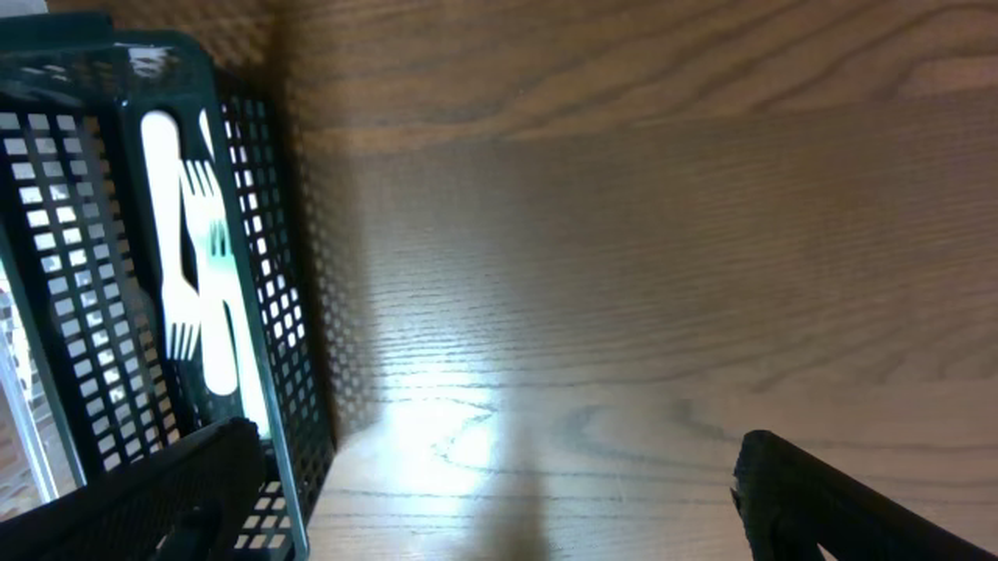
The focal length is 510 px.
**Along the gripper's pointing direction, would the basket at pixel x=91, y=75 lie beyond a 3.7 in advance? Yes or no?**
yes

**Figure out if the end effector must move up or down in its own image frame to point at the basket at pixel x=91, y=75. Use a full sentence.**
In my own camera frame, to point at the basket at pixel x=91, y=75 I have to go up.

**Sideways move to line up with the basket at pixel x=91, y=75, please. Use a full sentence.**
Relative to the jaws, the side-to-side position of the basket at pixel x=91, y=75 is 8.1 in to the left.

